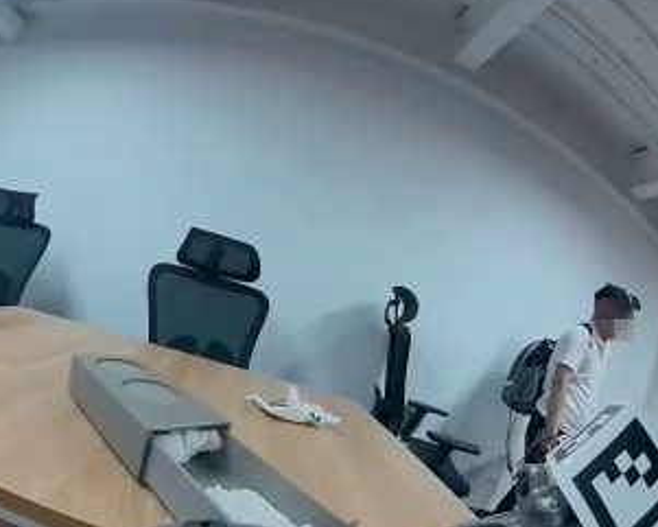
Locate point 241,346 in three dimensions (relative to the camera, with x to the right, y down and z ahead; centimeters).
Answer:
(-35.2, 33.9, 132.4)

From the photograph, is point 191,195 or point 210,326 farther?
point 191,195

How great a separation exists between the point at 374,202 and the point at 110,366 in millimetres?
1820

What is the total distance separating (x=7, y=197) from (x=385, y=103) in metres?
2.130

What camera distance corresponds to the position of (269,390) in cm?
80.8

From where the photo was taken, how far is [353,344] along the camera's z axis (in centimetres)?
191.1

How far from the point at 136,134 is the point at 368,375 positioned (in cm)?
191.7

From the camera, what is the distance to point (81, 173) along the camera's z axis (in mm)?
1583

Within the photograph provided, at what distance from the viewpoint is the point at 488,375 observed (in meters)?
2.150

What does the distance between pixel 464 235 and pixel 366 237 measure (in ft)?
2.138

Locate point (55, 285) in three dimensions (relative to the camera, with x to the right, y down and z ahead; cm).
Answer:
(-150.2, 3.1, 145.5)

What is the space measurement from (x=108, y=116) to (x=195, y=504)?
2147 mm

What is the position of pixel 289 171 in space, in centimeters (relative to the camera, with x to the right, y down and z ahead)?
(-20.0, -51.2, 191.7)

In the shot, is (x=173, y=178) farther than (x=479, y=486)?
No

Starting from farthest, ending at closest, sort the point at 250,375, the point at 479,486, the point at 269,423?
the point at 479,486 → the point at 250,375 → the point at 269,423

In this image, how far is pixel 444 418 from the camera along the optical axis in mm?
2029

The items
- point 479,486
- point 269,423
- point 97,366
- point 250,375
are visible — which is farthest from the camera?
point 479,486

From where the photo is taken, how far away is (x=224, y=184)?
5.927ft

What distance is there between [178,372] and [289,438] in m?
0.335

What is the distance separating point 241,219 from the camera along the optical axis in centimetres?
181.2

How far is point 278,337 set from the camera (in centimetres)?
179.8

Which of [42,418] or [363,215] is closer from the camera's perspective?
[42,418]

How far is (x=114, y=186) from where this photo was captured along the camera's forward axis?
1.633 m
